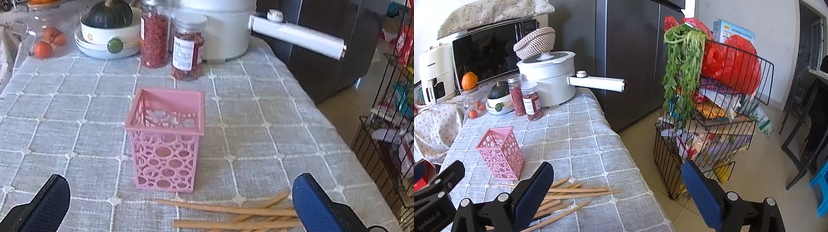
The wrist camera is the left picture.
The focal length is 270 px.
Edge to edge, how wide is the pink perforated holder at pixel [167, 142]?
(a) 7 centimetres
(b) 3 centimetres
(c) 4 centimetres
(a)
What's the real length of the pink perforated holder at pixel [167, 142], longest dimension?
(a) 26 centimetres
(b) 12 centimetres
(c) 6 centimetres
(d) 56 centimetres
(b)
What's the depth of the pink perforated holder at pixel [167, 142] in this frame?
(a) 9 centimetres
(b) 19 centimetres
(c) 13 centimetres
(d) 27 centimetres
(d)
